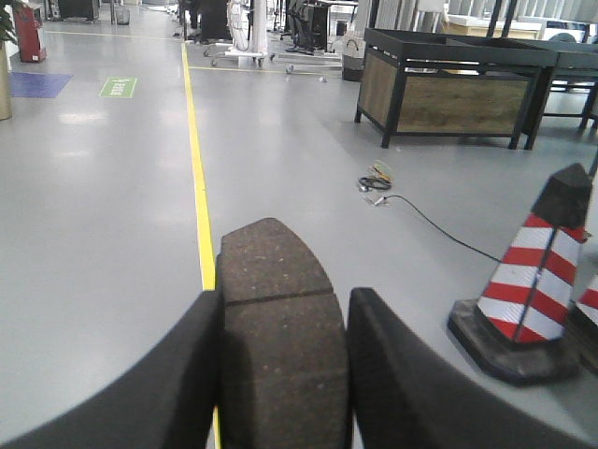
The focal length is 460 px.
distance camera the surface at <431, 106>
(1) 1.79 metres
(2) 3.36 metres
(3) 6.31 metres
(4) 0.95 metres
2

Taking 2.3 metres as the threshold, is the surface at <140, 151> beyond it from the camera?
(1) Yes
(2) No
1

Which is at less depth: the surface at <369, 193> or the surface at <528, 354>?
(1) the surface at <528, 354>
(2) the surface at <369, 193>
1

Which is closer to the camera if you compare the surface at <413, 351> and the surface at <239, 266>?
(1) the surface at <239, 266>
(2) the surface at <413, 351>
2

